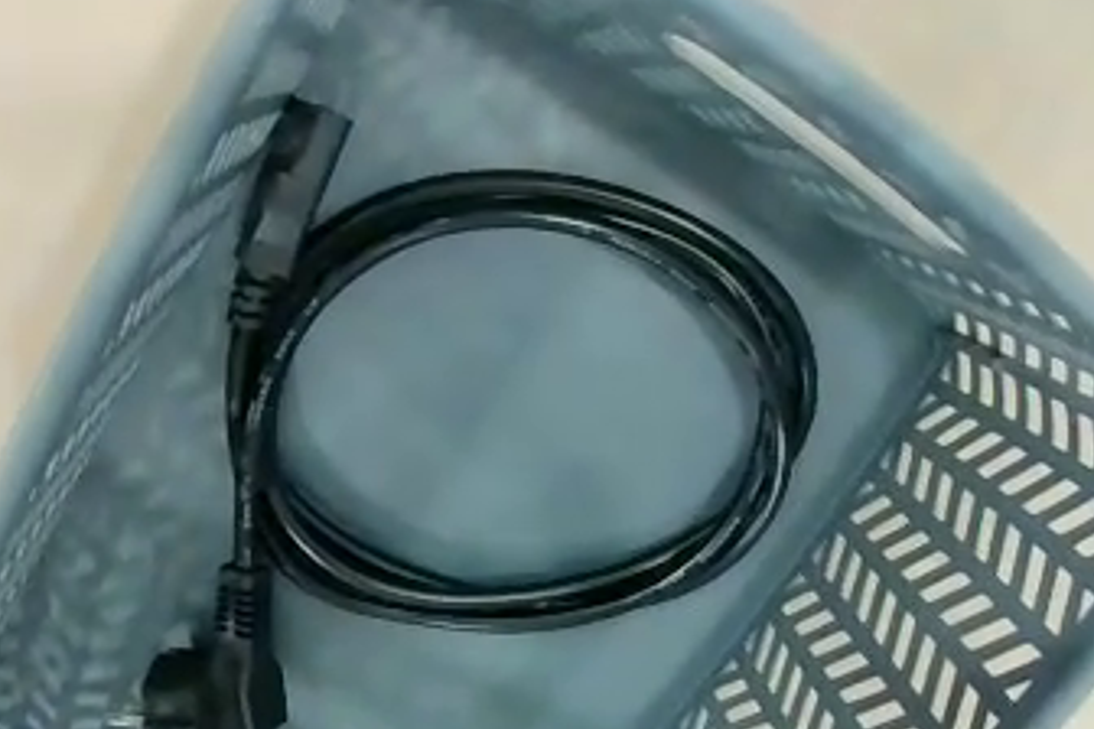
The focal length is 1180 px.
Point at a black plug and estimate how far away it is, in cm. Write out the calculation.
Pixel: (213, 694)
Edges: (146, 674), (279, 664)
Span in pixels = sqrt((279 - 146)^2 + (674 - 664)^2) = 133 px
Actual span ≈ 3.8 cm
Depth = focal length * actual span / span in pixels = 1180 * 3.8 / 133 = 33.7 cm
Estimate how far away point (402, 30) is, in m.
0.28
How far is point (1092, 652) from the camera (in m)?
0.23
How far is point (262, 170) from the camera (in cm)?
28.6
